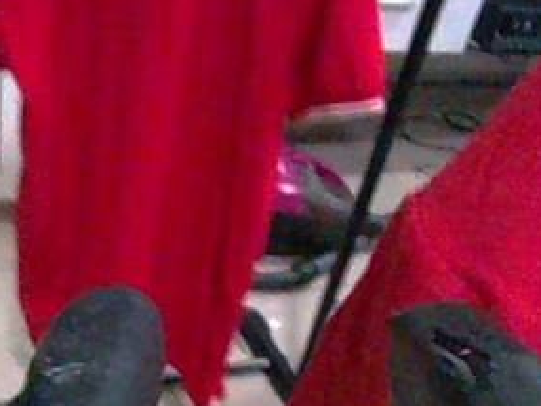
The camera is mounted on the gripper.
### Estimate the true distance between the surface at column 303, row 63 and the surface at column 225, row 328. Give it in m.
Roughly 0.286 meters.

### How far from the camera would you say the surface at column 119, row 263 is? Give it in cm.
About 82.0 centimeters.

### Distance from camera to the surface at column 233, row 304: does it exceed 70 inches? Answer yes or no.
no

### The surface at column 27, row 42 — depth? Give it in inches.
I'd say 28.7 inches.

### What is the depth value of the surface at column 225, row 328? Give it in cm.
Roughly 80.3 centimeters.

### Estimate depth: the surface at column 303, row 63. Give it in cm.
Approximately 69.2 centimeters.

